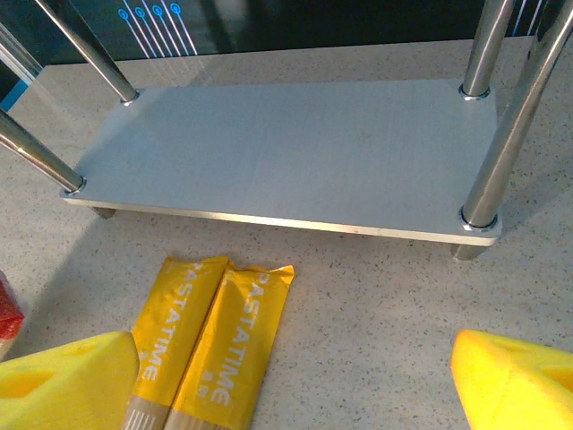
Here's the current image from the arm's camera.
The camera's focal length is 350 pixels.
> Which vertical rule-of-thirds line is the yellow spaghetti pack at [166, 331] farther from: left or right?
right
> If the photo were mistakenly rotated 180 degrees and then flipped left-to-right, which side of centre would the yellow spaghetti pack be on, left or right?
left
